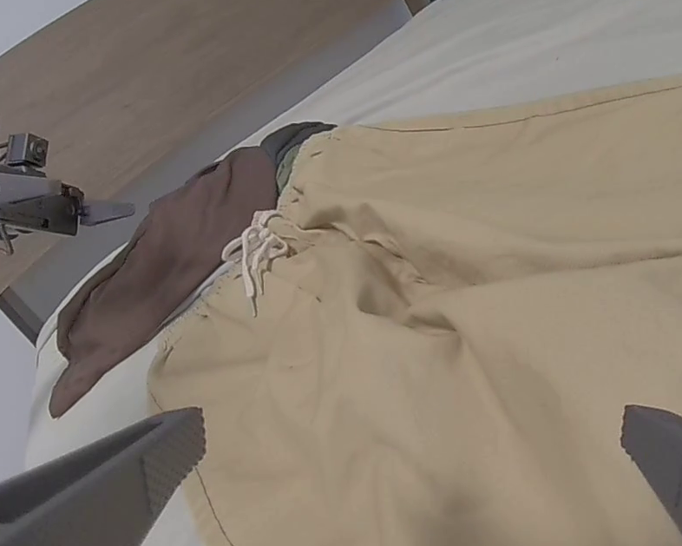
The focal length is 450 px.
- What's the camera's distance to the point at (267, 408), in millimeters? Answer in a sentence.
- Seen from the camera, the point at (267, 408) lies at a depth of 280 millimetres.
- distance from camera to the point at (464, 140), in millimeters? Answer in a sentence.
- The distance between the lens and the point at (464, 140) is 410 millimetres.
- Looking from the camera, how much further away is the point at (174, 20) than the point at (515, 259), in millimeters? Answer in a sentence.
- The distance from the camera to the point at (174, 20) exceeds that to the point at (515, 259) by 733 millimetres.
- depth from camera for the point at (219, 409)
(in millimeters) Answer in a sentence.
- The point at (219, 409) has a depth from the camera of 324 millimetres.
